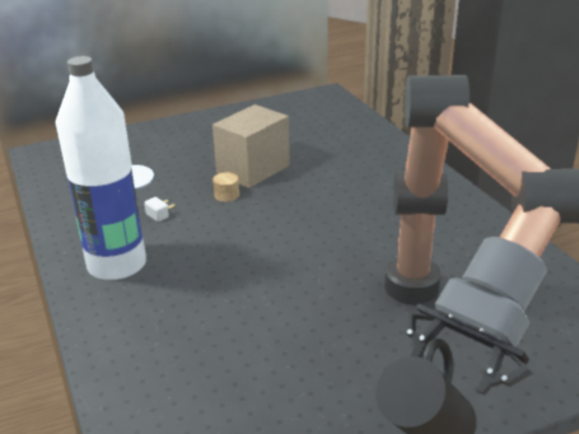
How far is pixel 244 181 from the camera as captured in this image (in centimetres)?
127.5

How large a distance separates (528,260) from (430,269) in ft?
0.940

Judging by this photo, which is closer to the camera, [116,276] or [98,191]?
[98,191]

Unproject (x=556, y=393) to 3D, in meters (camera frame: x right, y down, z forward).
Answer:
(0.304, 0.202, 0.858)

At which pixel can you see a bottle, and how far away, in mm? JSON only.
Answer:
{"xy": [99, 176], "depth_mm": 972}

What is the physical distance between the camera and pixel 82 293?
1034 millimetres

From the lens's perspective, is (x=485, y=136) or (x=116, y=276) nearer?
(x=485, y=136)

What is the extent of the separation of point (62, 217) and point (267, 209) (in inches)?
13.27

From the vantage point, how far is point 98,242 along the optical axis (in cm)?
102.6

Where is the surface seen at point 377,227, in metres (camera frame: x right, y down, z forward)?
(0.135, 0.016, 1.163)

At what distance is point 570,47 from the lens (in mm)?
2378

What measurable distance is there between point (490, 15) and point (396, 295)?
1505 mm

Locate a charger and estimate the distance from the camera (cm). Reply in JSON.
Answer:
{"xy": [157, 209], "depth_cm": 117.6}

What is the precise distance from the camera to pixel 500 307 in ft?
2.338

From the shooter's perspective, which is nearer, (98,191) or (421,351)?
(421,351)

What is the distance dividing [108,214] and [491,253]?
52.0 cm

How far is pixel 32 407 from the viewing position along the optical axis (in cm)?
205.3

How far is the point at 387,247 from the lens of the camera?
1.115m

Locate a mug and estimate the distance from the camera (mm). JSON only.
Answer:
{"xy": [426, 401], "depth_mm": 671}

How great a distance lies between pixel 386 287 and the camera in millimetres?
1015

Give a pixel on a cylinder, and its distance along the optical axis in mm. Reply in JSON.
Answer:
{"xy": [225, 186], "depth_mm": 1225}
